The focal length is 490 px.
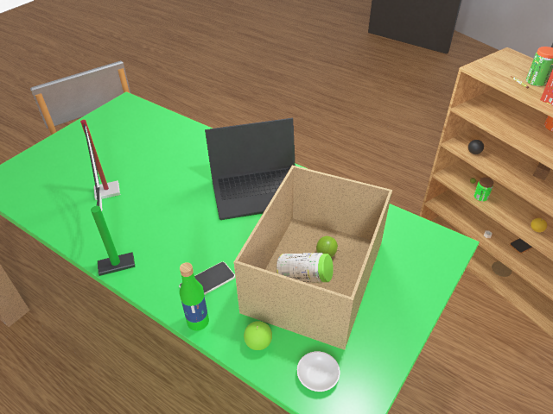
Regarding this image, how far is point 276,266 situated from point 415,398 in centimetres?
108.7

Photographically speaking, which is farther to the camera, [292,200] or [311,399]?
[292,200]

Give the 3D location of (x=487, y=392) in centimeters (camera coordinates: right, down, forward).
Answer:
(86.3, 75.7, 199.9)

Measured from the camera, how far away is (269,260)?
1461mm

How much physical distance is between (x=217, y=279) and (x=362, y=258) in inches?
17.24

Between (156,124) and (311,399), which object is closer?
(311,399)

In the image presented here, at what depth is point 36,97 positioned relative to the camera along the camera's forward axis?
7.029ft

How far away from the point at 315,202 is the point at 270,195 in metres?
0.215

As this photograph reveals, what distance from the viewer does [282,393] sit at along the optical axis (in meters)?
1.180

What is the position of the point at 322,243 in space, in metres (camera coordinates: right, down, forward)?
(0.136, 0.108, 1.438)

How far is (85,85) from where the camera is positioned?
225.0 cm

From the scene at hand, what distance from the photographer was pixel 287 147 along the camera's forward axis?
173.2 centimetres

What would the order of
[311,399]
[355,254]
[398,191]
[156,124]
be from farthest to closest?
1. [398,191]
2. [156,124]
3. [355,254]
4. [311,399]

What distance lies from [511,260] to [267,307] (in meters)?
1.462

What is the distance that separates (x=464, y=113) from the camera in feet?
6.864

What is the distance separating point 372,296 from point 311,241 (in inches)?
10.39

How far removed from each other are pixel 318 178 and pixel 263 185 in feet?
1.028

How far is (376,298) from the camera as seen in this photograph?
1.373 meters

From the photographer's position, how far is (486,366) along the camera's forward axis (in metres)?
2.080

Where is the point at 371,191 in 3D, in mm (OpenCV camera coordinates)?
(270, -46, 1396)

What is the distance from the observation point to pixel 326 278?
1.245 metres

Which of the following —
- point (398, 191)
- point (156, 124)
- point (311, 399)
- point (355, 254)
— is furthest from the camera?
point (398, 191)

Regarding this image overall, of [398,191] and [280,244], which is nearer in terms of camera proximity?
[280,244]
